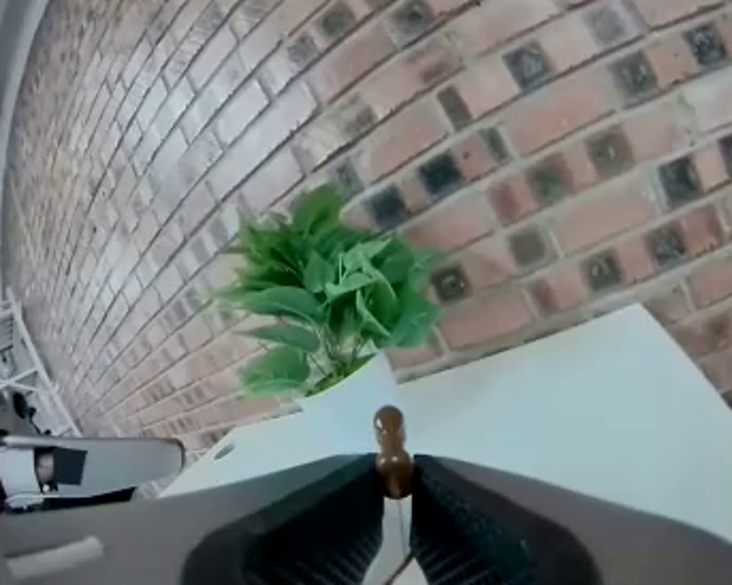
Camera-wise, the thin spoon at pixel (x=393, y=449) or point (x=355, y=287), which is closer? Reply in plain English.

Of the thin spoon at pixel (x=393, y=449) and point (x=355, y=287), the one in front from the camera's view is the thin spoon at pixel (x=393, y=449).

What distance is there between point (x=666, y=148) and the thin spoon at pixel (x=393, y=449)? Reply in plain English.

The direct distance between point (x=666, y=148) and the thin spoon at pixel (x=393, y=449) works out to 15.0 in.

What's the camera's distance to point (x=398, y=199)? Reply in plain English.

Point (x=398, y=199) lies at roughly 15.0 in from the camera.

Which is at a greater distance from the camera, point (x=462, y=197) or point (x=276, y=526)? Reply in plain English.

Depth comparison of point (x=462, y=197) and point (x=276, y=526): the farther is point (x=462, y=197).

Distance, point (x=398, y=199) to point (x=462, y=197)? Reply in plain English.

The 3D distance between point (x=398, y=199) and point (x=462, y=197) comes to 3.0 in.

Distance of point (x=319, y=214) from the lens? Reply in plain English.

From the lens, point (x=319, y=214) is about 13.8 in away.

